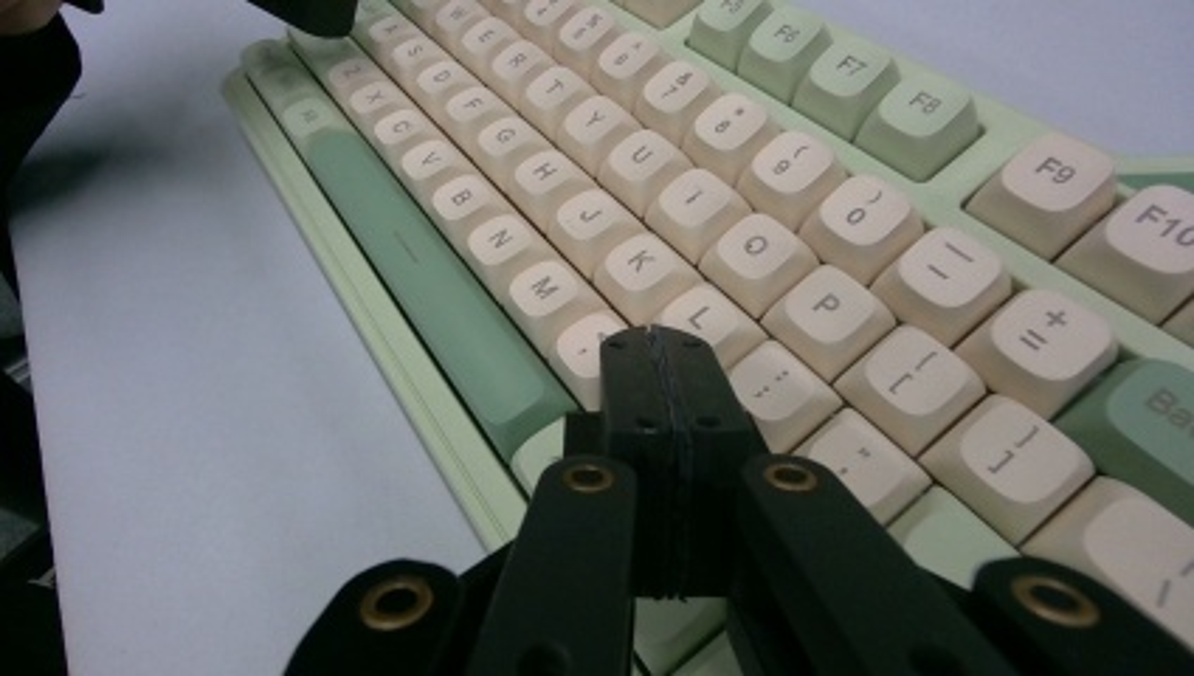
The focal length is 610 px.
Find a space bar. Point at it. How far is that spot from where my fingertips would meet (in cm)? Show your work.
Where the fingertips would meet: pixel (644, 373), depth ≈ 11.2 cm
Space bar: pixel (511, 392), depth ≈ 12.1 cm
Forward = object depth - fingertip depth = 12.1 - 11.2 = 0.9 cm
Right of the fingertips ≈ -2.6 cm
Down from the fingertips ≈ 0.4 cm
Distance = √(forward² + right² + down²) = √(0.9² + (-2.6)² + 0.4²) = 2.8 cm
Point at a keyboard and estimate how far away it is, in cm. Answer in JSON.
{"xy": [570, 170], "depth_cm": 14.7}
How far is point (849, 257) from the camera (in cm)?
11.8
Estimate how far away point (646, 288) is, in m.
0.125
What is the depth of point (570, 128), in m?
0.154
